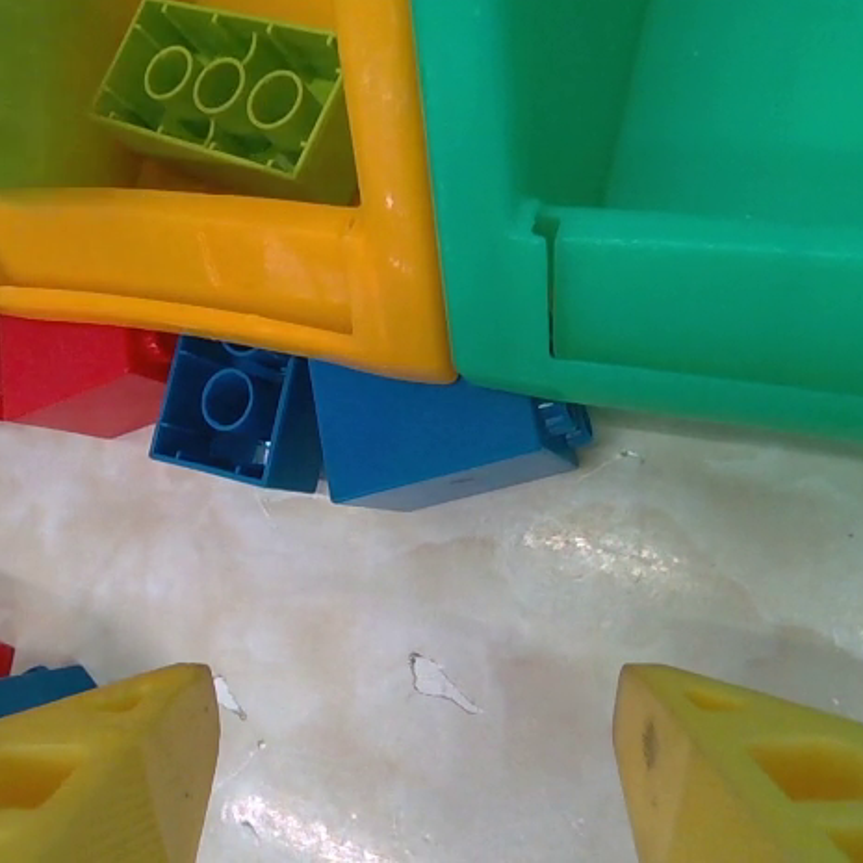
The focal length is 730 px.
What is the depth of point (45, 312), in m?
0.16
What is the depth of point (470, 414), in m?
0.12
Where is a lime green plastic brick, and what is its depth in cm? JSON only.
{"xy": [236, 97], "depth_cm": 15.2}
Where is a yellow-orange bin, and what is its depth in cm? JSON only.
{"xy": [166, 255], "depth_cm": 13.1}
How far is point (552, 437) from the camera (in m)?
0.12
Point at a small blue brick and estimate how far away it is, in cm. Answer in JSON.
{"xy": [405, 446], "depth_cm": 12.4}
